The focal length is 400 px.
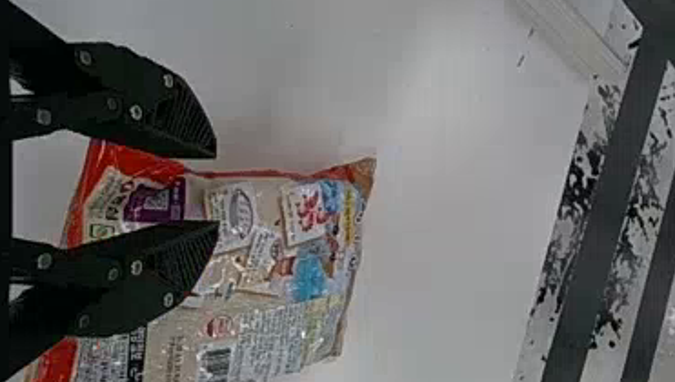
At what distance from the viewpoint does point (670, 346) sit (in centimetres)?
241.7

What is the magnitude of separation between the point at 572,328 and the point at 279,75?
6.864ft

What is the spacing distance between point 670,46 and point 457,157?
2597mm

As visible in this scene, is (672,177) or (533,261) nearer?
(533,261)

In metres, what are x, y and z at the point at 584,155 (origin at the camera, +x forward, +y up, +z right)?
(1.829, 0.167, 1.163)

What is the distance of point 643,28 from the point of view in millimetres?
2010

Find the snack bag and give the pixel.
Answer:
[315, 244]

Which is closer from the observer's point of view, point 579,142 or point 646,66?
point 579,142

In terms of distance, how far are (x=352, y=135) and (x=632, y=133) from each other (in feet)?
7.493

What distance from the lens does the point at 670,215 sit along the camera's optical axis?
2304 mm

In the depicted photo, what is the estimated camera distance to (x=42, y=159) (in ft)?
0.785

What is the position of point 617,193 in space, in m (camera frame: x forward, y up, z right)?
(1.998, -0.014, 1.441)

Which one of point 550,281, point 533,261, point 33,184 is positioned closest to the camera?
point 33,184

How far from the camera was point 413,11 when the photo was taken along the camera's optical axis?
1.212ft

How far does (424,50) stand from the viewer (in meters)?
0.379

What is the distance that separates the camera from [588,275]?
1915 millimetres

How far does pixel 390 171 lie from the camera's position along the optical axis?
1.208 ft

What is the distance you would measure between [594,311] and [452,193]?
2039mm
